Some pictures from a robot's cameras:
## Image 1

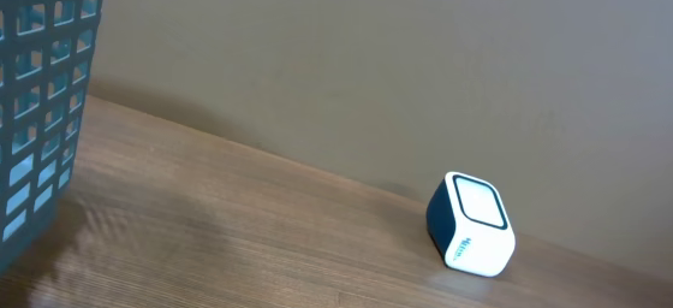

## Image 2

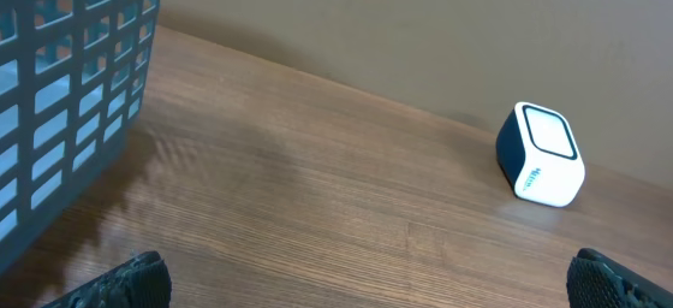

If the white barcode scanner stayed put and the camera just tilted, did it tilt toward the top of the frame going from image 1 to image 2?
No
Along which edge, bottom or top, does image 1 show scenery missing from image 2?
Top
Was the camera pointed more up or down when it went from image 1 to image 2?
Down
